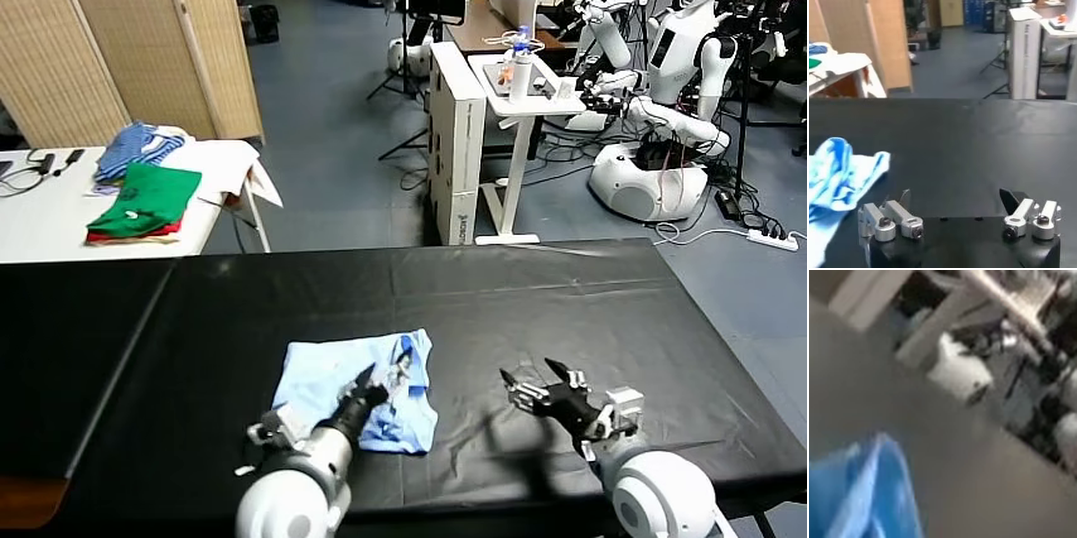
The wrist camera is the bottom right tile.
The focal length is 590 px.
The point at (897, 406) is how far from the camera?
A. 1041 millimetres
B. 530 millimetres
B
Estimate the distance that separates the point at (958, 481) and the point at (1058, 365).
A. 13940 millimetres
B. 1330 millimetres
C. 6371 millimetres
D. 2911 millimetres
B
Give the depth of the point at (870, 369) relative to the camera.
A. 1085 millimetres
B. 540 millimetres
B
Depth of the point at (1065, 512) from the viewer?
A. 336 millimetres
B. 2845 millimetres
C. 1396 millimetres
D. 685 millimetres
D
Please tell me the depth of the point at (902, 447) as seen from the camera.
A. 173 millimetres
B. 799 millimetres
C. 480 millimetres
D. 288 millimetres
C
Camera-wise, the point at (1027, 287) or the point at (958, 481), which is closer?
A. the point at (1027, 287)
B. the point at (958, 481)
B
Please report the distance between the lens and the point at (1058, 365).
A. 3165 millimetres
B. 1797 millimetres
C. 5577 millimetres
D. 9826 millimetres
B
